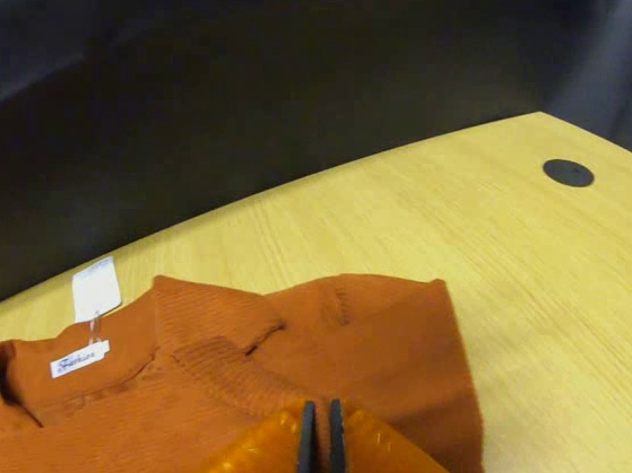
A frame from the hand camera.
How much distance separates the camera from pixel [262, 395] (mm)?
I'd say 172 millimetres.
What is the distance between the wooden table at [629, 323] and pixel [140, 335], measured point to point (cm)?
About 34.2 centimetres apart.
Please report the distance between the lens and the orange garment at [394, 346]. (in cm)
19.1 centimetres.
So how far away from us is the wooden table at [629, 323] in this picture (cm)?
Close to 16.7 centimetres.
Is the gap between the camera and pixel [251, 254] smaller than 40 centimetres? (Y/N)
Y
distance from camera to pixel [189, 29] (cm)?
The depth is 20.3 centimetres.
